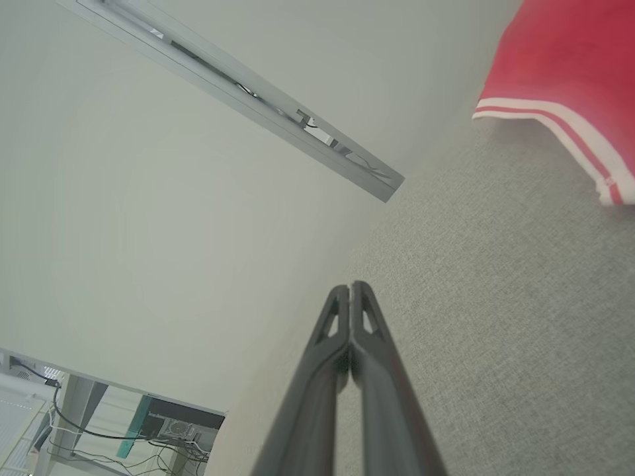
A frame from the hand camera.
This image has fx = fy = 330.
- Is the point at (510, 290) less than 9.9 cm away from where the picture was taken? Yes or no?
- no
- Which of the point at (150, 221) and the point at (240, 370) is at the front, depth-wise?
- the point at (150, 221)
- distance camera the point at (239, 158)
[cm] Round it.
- 68 cm
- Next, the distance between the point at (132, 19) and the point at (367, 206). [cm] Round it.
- 53 cm
